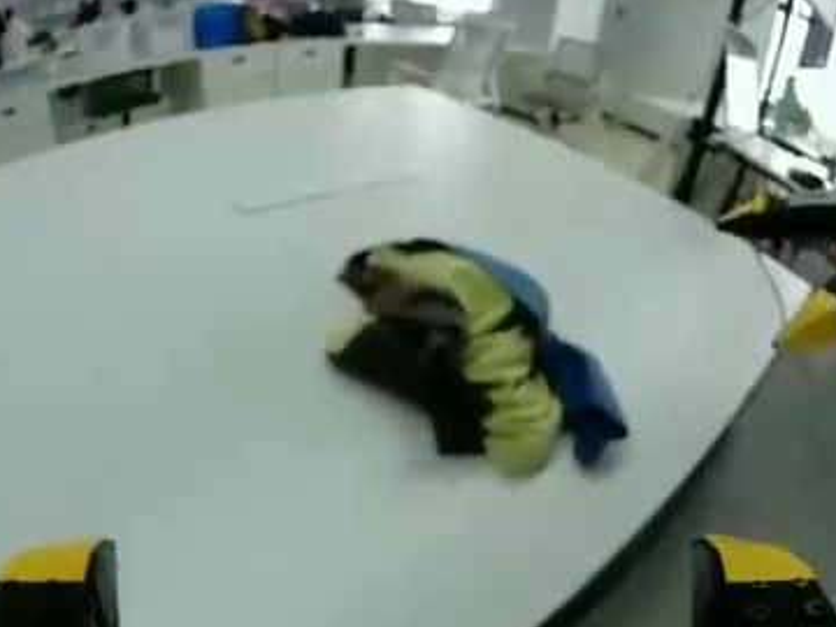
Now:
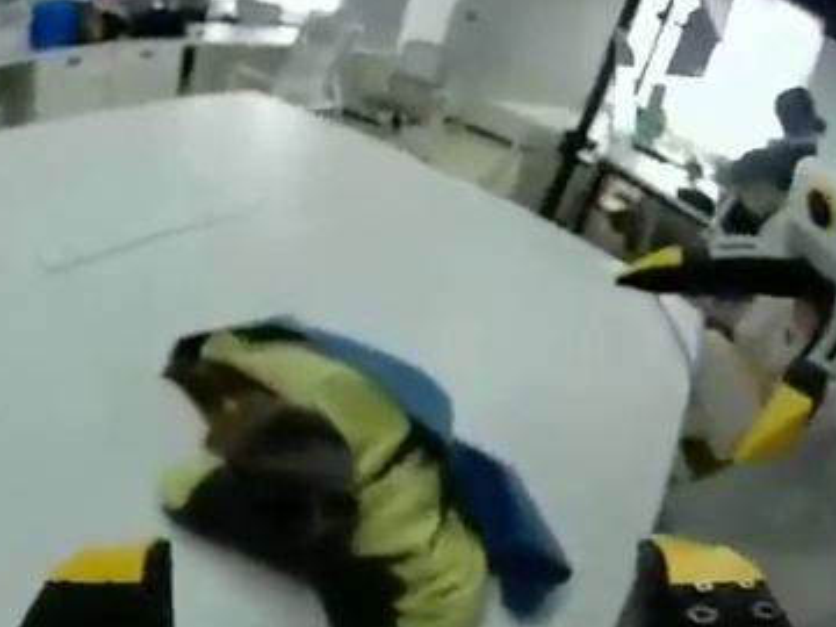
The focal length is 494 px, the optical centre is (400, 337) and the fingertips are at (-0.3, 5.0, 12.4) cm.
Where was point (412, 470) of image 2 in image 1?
[512, 337]
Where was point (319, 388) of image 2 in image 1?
[450, 275]
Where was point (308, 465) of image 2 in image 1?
[435, 315]
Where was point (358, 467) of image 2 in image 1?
[472, 326]
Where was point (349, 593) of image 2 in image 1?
[452, 420]
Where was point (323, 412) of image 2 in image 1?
[452, 289]
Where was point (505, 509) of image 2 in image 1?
[582, 380]
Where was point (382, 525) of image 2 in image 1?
[483, 364]
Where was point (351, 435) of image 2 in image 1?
[470, 306]
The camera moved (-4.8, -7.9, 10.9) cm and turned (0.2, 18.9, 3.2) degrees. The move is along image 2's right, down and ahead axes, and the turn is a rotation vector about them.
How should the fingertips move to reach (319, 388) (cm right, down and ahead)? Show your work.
Match in image 1: (450, 275)
Lens distortion: small
Without the rotation = (450, 275) rotated by (-0.2, -18.9, -3.2) degrees = (281, 277)
Disparity in y = 277 - 388 = -111 px
Pixels from centre = 277 - 337 = -60 px
Depth = (focal length * move down - pixels from centre * move ahead) / disparity = (494 * (-7.9) - (-60) * 10.9) / (-111) = (-3902.6 - (-654)) / (-111) = -3248.6 / (-111) = 29.3 cm
Right of the camera = (x - centre x) * depth / focal length = (319 - 400) * 29.3 / 494 = -4.8 cm
Down from the camera = (y - centre y) * depth / focal length = (388 - 337) * 29.3 / 494 = 3.0 cm
From the fingertips = (right, down, depth) - fingertips = (-4.8, 3.0, 29.3) - (-0.3, 5.0, 12.4) = (-4.5, -2.0, 16.9) cm
Between the fingers? no
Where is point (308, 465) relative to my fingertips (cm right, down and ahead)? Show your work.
Match in image 1: (435, 315)
Lens distortion: small
Without the rotation = (435, 315) rotated by (-0.2, -18.9, -3.2) degrees = (268, 319)
Disparity in y = 319 - 465 = -146 px
Pixels from centre = 319 - 337 = -18 px
Depth = (focal length * move down - pixels from centre * move ahead) / disparity = (494 * (-7.9) - (-18) * 10.9) / (-146) = (-3902.6 - (-196.2)) / (-146) = -3706.4 / (-146) = 25.4 cm
Right of the camera ≈ -4.9 cm
Down from the camera ≈ 6.8 cm
From the fingertips = (right, down, depth) - fingertips = (-4.9, 6.8, 25.4) - (-0.3, 5.0, 12.4) = (-4.6, 1.8, 13.0) cm
Between the fingers? no
